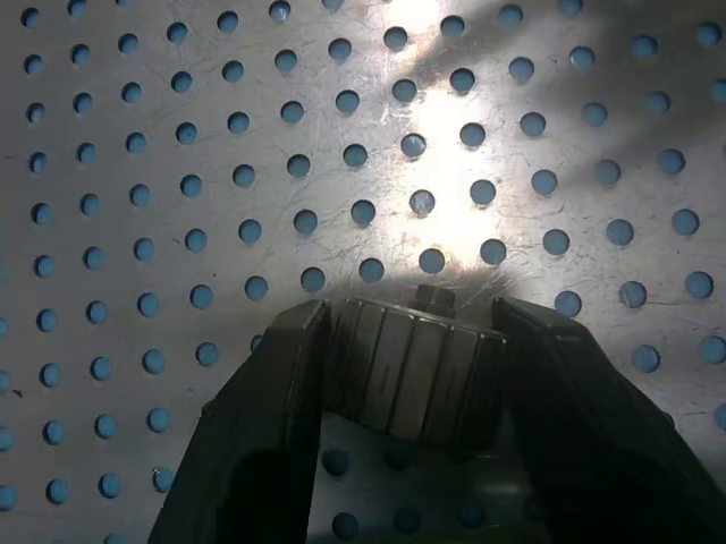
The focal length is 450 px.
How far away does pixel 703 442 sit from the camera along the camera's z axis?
0.10 m

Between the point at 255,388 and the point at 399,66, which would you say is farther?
the point at 399,66

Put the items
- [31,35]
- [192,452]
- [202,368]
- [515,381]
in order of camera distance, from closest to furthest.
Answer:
[192,452] < [515,381] < [202,368] < [31,35]

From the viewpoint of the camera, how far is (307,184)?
118 mm

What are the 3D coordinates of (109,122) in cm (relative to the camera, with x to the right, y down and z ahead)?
(-7.5, -4.6, 12.9)

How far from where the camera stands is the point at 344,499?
0.335 ft

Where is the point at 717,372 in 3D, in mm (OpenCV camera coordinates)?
(82, 22, 100)

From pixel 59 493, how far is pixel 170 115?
0.11 metres

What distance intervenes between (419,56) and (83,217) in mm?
105

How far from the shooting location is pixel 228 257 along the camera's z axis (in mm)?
119

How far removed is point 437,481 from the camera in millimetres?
99

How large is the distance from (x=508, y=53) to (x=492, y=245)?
0.05 metres

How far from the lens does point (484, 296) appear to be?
107mm

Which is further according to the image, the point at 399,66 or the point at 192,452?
the point at 399,66

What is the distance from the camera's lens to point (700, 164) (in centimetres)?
10.6

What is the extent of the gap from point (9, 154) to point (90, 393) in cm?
7.8

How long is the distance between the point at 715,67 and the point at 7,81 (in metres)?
0.20

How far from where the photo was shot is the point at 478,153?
0.11 metres

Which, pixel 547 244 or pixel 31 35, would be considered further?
pixel 31 35

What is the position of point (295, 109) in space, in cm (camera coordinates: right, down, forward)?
(-1.9, -4.7, 12.2)

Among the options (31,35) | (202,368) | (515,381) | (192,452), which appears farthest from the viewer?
(31,35)

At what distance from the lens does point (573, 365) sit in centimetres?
7.2

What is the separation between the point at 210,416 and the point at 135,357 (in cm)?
6.5
